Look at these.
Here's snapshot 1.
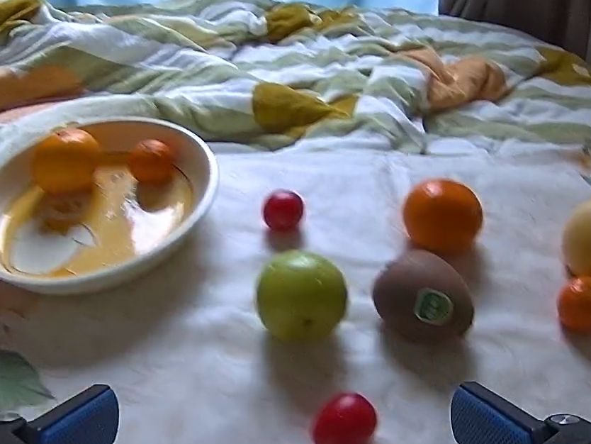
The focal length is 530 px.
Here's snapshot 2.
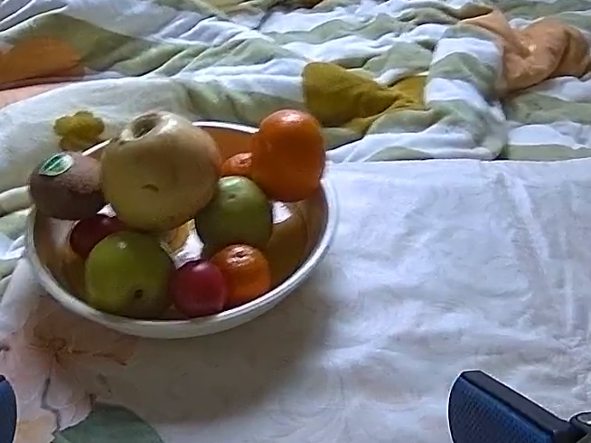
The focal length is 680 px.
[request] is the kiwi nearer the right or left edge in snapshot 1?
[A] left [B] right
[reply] B
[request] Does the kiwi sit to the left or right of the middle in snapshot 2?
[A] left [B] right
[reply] A
